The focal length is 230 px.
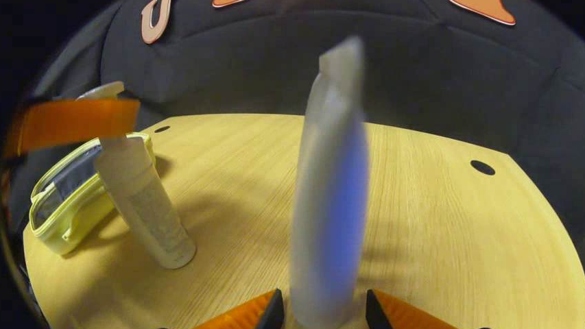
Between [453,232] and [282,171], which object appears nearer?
[453,232]

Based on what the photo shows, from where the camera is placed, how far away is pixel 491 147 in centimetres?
35.4

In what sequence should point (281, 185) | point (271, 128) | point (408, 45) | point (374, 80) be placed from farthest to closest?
point (271, 128)
point (374, 80)
point (408, 45)
point (281, 185)

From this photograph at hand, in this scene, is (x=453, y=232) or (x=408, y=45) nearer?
(x=453, y=232)

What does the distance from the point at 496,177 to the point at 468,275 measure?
0.848ft

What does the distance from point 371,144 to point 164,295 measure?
1.277 ft

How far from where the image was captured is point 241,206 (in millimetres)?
246

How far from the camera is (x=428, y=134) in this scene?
418 mm

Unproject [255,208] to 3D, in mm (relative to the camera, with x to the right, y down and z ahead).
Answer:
(-43, 55, 243)

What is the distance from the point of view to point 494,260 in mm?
129

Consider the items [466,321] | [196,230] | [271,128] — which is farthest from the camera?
[271,128]

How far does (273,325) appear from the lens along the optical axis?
0.097m

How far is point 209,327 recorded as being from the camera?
3.05 inches

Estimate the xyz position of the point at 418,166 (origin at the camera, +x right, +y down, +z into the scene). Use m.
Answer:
(0.193, -0.003, 0.301)

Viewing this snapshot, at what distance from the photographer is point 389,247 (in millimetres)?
175

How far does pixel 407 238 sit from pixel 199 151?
391 mm

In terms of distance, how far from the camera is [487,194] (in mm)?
224

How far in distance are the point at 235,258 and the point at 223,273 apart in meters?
0.021

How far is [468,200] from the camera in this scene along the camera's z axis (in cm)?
21.9

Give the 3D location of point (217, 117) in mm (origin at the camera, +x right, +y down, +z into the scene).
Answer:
(-224, -164, 614)

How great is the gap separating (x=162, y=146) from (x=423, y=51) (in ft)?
1.996

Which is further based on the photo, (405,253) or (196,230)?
(196,230)

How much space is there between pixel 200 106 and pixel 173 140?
0.674 ft
